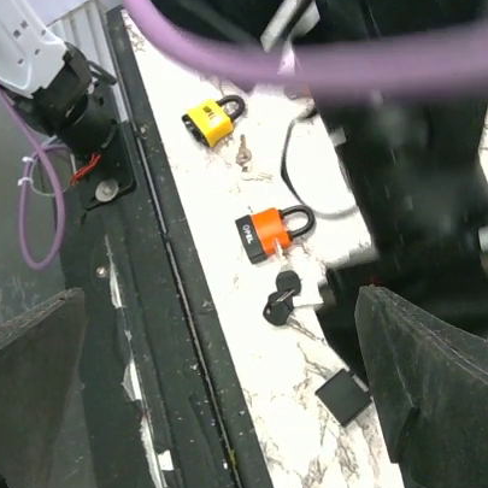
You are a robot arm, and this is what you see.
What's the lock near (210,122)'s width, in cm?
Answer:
4.5
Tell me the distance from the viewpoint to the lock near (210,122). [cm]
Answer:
51.5
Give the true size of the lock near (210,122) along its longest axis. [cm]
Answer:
7.2
